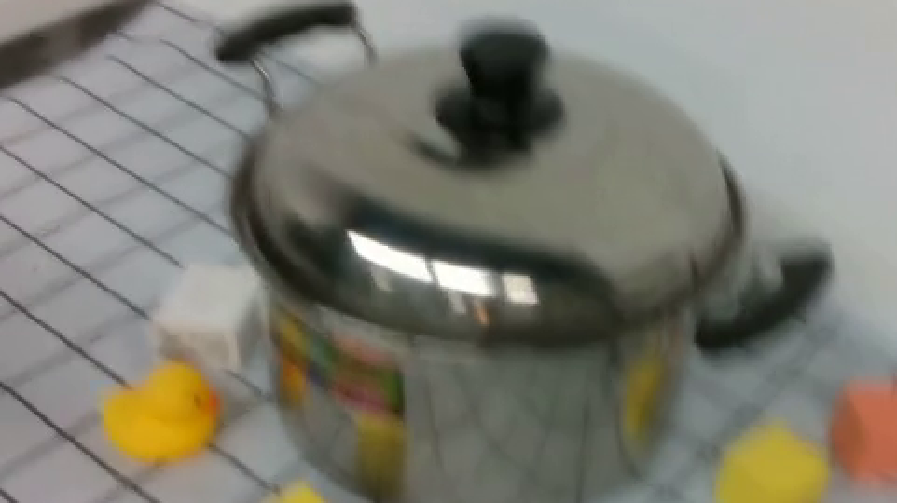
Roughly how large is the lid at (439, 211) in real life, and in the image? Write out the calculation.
Real size: about 19.7 cm
Opposite edges: (267, 261), (703, 136)
Apparent size = sqrt((703 - 267)^2 + (261 - 136)^2) = 454 px
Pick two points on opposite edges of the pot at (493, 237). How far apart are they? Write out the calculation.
Real size: about 21.6 cm
Opposite edges: (282, 412), (612, 69)
Apparent size = sqrt((612 - 282)^2 + (412 - 69)^2) = 476 px
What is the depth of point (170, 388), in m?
0.505
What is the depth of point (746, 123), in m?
0.617
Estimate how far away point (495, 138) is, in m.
0.453
